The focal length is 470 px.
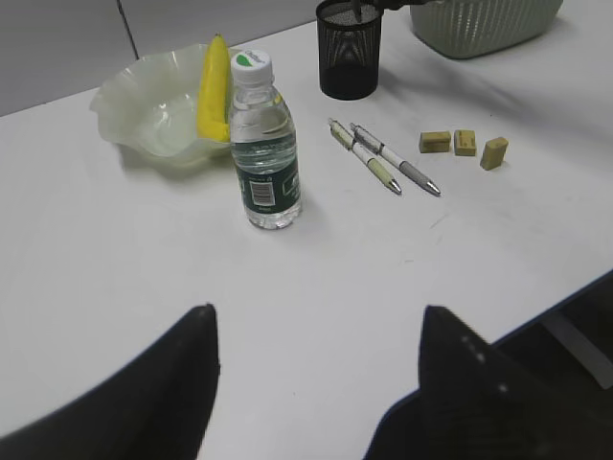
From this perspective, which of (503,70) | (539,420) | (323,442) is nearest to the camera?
(539,420)

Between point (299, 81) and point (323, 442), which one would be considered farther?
point (299, 81)

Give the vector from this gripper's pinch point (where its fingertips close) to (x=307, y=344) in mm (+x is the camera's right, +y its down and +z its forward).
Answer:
(-2, 72, 264)

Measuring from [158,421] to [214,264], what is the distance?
14.58 inches

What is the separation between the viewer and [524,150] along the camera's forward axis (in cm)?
52.8

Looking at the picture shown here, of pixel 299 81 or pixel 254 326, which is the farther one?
pixel 299 81

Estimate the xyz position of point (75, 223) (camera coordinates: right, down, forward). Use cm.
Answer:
(-23.9, 1.2, 49.1)

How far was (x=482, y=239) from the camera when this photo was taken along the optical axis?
447 millimetres

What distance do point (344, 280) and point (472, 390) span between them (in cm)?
34.0

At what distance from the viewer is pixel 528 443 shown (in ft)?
0.213

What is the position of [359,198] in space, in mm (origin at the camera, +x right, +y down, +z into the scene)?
(55, -14, 492)

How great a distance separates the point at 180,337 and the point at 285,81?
594mm

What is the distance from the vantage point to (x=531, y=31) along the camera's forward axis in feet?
2.183

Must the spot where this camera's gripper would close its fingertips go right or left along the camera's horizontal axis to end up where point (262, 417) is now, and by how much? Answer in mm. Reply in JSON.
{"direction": "left", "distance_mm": 35}

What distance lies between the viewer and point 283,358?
14.82 inches

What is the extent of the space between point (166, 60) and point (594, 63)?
569mm

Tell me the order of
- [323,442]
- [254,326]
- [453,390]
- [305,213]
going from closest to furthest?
[453,390] < [323,442] < [254,326] < [305,213]

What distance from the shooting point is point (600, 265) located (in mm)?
421

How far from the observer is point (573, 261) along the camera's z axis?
1.395 feet

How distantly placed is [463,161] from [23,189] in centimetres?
49.1

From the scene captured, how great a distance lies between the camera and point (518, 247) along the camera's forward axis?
0.438m

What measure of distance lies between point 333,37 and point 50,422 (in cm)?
54.9

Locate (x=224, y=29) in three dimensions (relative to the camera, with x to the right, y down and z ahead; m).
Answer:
(-0.123, -0.276, 0.713)

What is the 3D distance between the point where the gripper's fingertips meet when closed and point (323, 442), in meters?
0.247

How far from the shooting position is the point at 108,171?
546mm

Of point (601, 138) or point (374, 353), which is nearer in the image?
point (374, 353)

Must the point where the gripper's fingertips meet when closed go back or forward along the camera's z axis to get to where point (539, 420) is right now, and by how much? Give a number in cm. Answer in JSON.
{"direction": "back", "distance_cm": 4.9}
